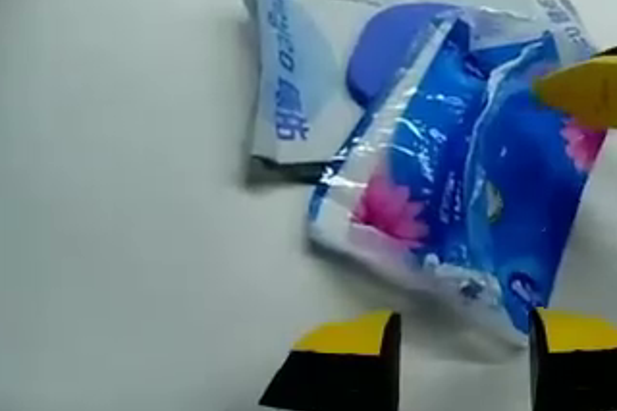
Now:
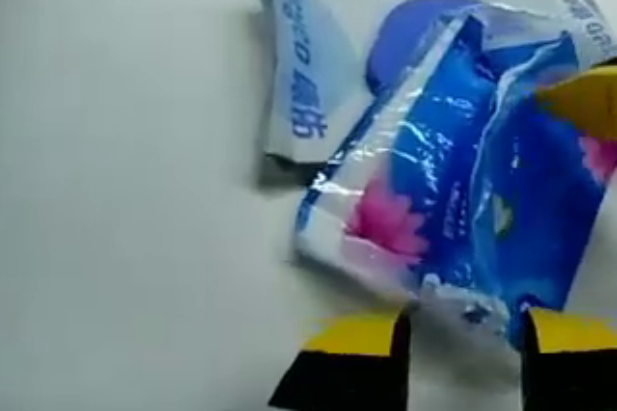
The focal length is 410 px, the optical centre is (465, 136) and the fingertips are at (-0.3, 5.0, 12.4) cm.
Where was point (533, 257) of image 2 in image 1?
[523, 239]
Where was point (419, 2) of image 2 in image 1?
[400, 9]
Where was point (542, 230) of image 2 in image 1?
[530, 215]
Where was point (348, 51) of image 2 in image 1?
[329, 58]
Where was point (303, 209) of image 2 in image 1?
[314, 201]
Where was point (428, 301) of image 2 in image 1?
[428, 280]
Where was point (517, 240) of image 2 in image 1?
[508, 223]
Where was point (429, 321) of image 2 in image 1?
[427, 297]
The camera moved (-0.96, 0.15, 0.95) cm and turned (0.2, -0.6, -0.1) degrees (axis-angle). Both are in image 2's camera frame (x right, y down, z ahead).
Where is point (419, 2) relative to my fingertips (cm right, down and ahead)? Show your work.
Same point in image 1: (400, 9)
Lens distortion: too large to triangulate
Estimated depth ≈ 20.6 cm
Right of the camera ≈ -2.4 cm
Down from the camera ≈ -7.0 cm
Offset = (right, down, depth) - fingertips = (-2.4, -7.0, 20.6) - (-0.3, 5.0, 12.4) = (-2.1, -12.0, 8.2) cm
Would closing now pinch that exact spot? no
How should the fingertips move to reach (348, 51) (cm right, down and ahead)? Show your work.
Same point in image 1: (329, 58)
Lens distortion: too large to triangulate
Estimated depth ≈ 17.7 cm
Right of the camera ≈ -5.3 cm
Down from the camera ≈ -3.9 cm
Offset = (right, down, depth) - fingertips = (-5.3, -3.9, 17.7) - (-0.3, 5.0, 12.4) = (-5.0, -8.9, 5.3) cm
Would closing now pinch that exact spot? no
